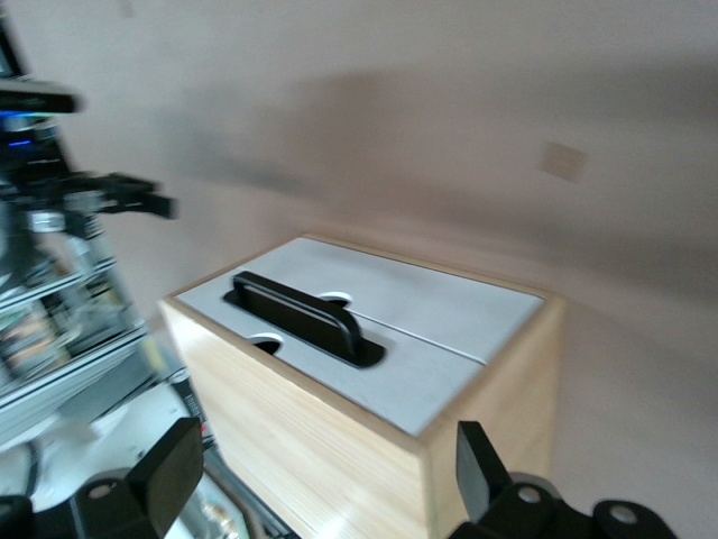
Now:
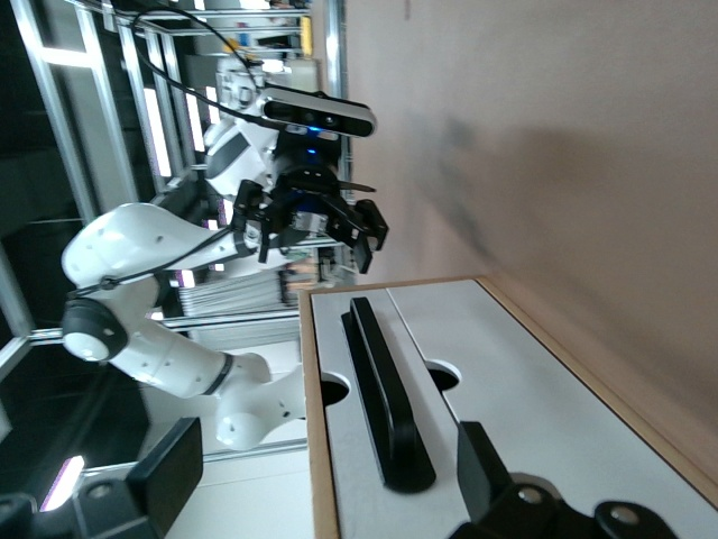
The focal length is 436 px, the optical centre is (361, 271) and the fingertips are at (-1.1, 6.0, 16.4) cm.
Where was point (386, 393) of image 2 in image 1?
[327, 312]
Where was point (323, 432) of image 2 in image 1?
[289, 368]
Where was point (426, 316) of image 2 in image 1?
[290, 272]
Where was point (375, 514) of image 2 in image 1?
[367, 384]
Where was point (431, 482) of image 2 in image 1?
[383, 351]
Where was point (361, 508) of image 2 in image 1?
[356, 386]
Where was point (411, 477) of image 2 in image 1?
[369, 356]
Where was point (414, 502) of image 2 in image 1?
[383, 366]
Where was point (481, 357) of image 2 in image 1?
[352, 279]
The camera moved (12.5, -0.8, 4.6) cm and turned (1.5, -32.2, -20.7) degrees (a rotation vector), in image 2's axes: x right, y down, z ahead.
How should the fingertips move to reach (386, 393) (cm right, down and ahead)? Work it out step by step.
Same point in image 1: (327, 312)
Lens distortion: small
Without the rotation = (327, 312) rotated by (-1.5, 32.2, 20.7) degrees = (567, 361)
Parallax in x = 567 - 386 = 181 px
Pixels from centre = 567 - 361 = 206 px
Depth = (focal length · move right - pixels from centre · move ahead) / parallax = (436 · 12.5 - 206 · 4.6) / 181 = (5450 - 947.6) / 181 = 4502.4 / 181 = 24.9 cm
Right of the camera = (x - centre x) · depth / focal length = (386 - 361) · 24.9 / 436 = 1.4 cm
Down from the camera = (y - centre y) · depth / focal length = (393 - 271) · 24.9 / 436 = 7.0 cm
From the fingertips = (right, down, depth) - fingertips = (1.4, 7.0, 24.9) - (-1.1, 6.0, 16.4) = (2.5, 1.0, 8.5) cm
Between the fingers? no
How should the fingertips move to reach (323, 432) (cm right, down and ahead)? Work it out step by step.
Same point in image 1: (289, 368)
Lens distortion: small
Without the rotation = (289, 368) rotated by (-1.5, 32.2, 20.7) degrees = (504, 398)
Parallax in x = 504 - 323 = 181 px
Pixels from centre = 504 - 361 = 143 px
Depth = (focal length · move right - pixels from centre · move ahead) / parallax = (436 · 12.5 - 143 · 4.6) / 181 = (5450 - 657.8) / 181 = 4792.2 / 181 = 26.5 cm
Right of the camera = (x - centre x) · depth / focal length = (323 - 361) · 26.5 / 436 = -2.3 cm
Down from the camera = (y - centre y) · depth / focal length = (432 - 271) · 26.5 / 436 = 9.8 cm
From the fingertips = (right, down, depth) - fingertips = (-2.3, 9.8, 26.5) - (-1.1, 6.0, 16.4) = (-1.2, 3.8, 10.1) cm
Between the fingers? no
